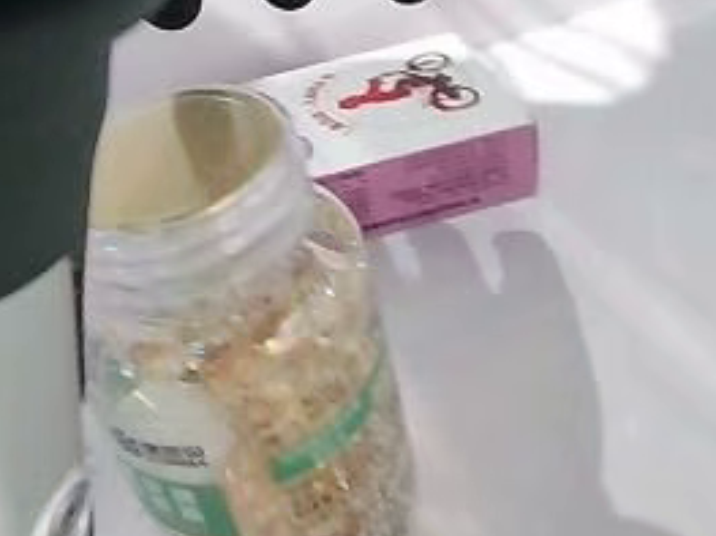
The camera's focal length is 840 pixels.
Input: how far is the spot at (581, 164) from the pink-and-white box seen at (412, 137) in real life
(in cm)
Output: roughly 5.9 cm
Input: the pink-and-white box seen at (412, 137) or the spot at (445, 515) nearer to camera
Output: the spot at (445, 515)
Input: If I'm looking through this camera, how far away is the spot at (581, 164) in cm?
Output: roughly 27.2 cm
